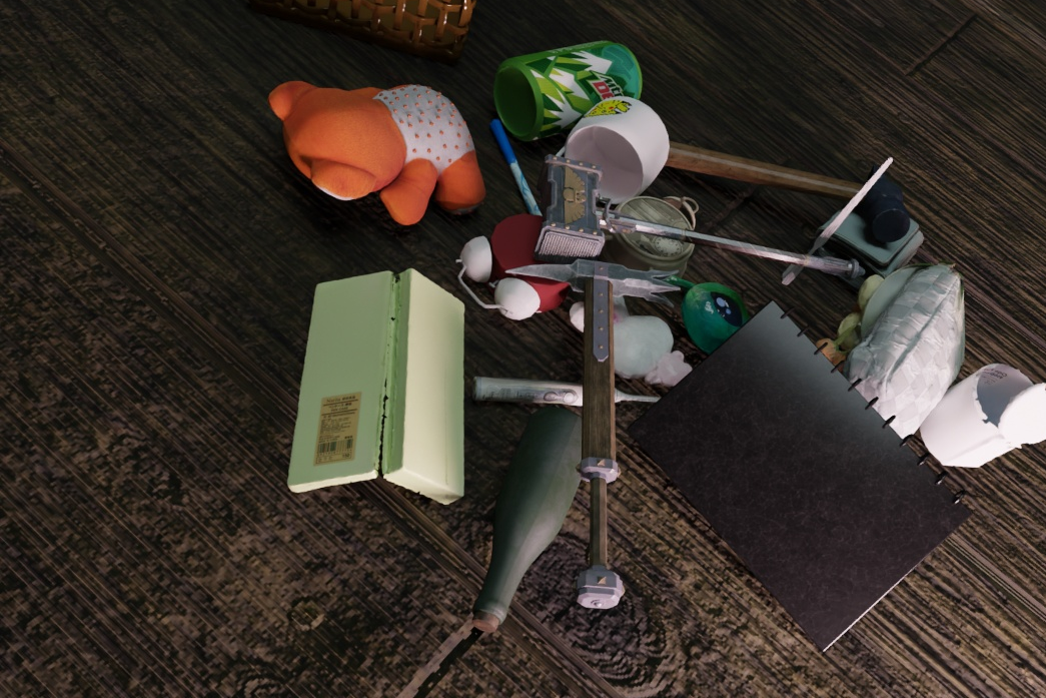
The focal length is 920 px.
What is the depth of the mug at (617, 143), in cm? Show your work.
Edge pixels: (599, 191), (667, 130)
Real size parallel to the image plane ≈ 9.2 cm
Size in the image = √((667 − 599)² + (191 − 130)²) = 91 px
Distance = focal length × real size / size in the image = 920 × 9.2 / 91 = 93.0 cm
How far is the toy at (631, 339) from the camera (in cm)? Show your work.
Edge pixels: (582, 303), (659, 386)
Real size parallel to the image plane ≈ 10.1 cm
Size in the image = √((659 − 582)² + (386 − 303)²) = 113 px
Distance = focal length × real size / size in the image = 920 × 10.1 / 113 = 82.2 cm
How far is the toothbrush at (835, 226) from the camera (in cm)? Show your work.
Edge pixels: (891, 157), (781, 284)
Real size parallel to the image plane ≈ 16.4 cm
Size in the image = √((891 − 781)² + (284 − 157)²) = 168 px
Distance = focal length × real size / size in the image = 920 × 16.4 / 168 = 89.8 cm
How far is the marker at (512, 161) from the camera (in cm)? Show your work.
Edge pixels: (492, 119), (535, 215)
Real size parallel to the image plane ≈ 10.4 cm
Size in the image = √((535 − 492)² + (215 − 119)²) = 105 px
Distance = focal length × real size / size in the image = 920 × 10.4 / 105 = 91.1 cm
